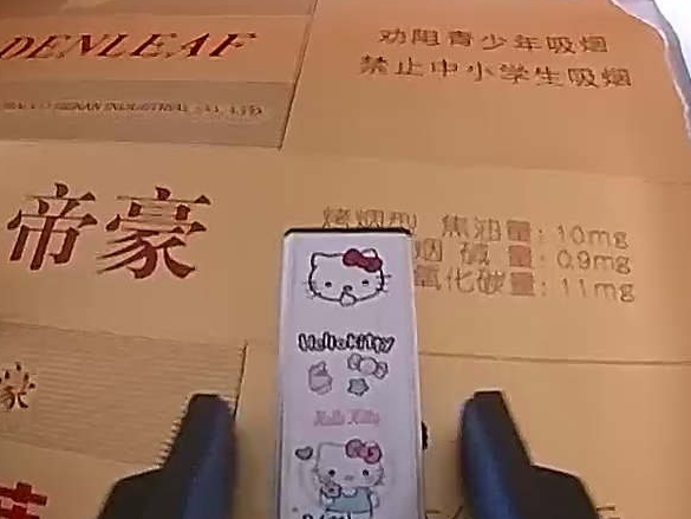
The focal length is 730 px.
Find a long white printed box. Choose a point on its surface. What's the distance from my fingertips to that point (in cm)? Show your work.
Where the fingertips would meet: pixel (358, 425), depth ≈ 12.9 cm
Long white printed box: pixel (350, 517), depth ≈ 11.1 cm
Forward = object depth − fingertip depth = 11.1 − 12.9 = -1.8 cm
Right of the fingertips ≈ -0.2 cm
Down from the fingertips ≈ 1.1 cm
Straight-line distance = √(forward² + right² + down²) = √((-1.8)² + (-0.2)² + 1.1²) = 2.1 cm
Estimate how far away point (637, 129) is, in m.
0.176
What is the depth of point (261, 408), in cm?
13.3
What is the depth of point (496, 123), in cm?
17.8
